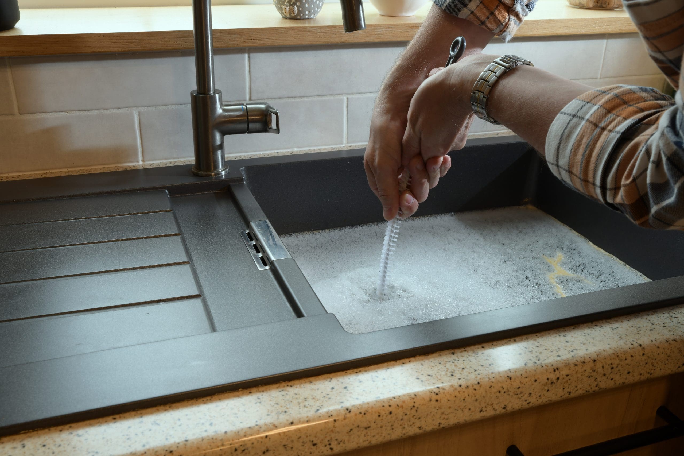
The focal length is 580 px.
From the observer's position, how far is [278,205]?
41.0 inches

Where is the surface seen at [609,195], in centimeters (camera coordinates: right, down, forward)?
(22, -3, 48)

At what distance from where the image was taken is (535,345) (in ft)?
1.85

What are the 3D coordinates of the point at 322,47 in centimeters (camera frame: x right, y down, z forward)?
(-4, -33, 104)

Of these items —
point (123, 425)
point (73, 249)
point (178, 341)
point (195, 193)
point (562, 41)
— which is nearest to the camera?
point (123, 425)

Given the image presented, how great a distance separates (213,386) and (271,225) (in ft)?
1.39

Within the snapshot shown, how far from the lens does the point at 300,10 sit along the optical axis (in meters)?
1.05

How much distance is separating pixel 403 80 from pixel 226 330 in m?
0.43

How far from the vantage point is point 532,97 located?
0.54 m

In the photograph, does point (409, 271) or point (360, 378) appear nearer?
point (360, 378)

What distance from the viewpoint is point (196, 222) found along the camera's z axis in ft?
2.77

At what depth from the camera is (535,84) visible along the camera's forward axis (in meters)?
0.55

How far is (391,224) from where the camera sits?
83 cm

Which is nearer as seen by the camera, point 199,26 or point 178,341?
point 178,341

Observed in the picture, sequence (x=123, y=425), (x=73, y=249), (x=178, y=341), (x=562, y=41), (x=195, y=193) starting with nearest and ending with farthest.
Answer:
(x=123, y=425) → (x=178, y=341) → (x=73, y=249) → (x=195, y=193) → (x=562, y=41)

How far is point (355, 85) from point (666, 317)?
685mm

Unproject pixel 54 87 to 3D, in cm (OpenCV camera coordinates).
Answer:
(-46, -22, 92)

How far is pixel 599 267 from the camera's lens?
101 centimetres

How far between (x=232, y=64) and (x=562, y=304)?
680 millimetres

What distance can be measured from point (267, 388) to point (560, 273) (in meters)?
0.67

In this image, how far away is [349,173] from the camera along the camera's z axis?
108cm

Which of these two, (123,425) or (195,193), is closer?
(123,425)

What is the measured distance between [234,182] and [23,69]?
363 mm
